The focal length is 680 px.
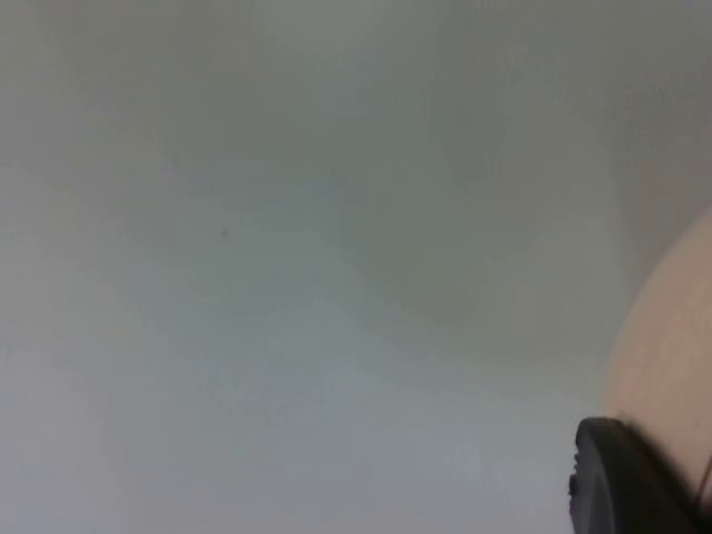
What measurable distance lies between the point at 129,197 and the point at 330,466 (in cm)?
11.0

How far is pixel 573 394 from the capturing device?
0.771ft

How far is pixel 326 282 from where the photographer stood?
0.219 meters

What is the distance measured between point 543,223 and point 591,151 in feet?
0.085

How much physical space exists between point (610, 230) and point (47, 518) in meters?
0.207

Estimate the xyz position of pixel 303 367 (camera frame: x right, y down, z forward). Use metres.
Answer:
(-0.019, 0.029, 0.224)

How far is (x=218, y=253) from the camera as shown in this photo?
0.702 ft

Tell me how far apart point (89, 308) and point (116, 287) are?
11mm

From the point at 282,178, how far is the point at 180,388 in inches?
2.98

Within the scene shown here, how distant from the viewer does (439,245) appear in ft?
0.717

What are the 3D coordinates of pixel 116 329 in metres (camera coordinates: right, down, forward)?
(-0.077, 0.016, 0.216)

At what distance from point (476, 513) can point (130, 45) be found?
189 millimetres

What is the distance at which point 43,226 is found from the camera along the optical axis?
0.208m

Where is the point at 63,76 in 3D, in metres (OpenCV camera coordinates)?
(-0.086, -0.059, 0.199)

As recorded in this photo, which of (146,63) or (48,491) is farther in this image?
(48,491)

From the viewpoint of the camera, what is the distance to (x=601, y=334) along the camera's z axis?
0.759 ft

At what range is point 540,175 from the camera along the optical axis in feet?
0.699

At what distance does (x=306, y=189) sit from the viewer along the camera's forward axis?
0.212 meters

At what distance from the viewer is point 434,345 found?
0.744 feet

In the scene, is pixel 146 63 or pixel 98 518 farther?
pixel 98 518
